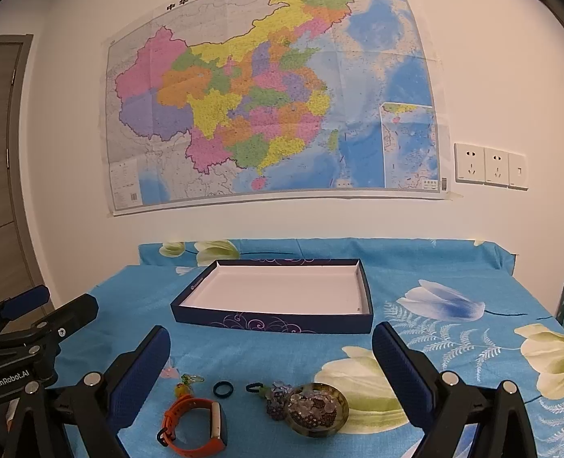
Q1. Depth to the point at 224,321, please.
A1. It's 33 cm away.

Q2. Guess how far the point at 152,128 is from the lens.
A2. It's 58 cm away.

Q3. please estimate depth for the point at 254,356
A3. It's about 27 cm away.

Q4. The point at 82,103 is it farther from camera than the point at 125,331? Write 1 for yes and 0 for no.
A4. 1

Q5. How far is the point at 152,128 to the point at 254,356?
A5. 62 cm

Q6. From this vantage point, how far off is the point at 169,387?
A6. Depth: 22 cm.

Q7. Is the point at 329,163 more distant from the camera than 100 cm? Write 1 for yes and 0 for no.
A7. 0

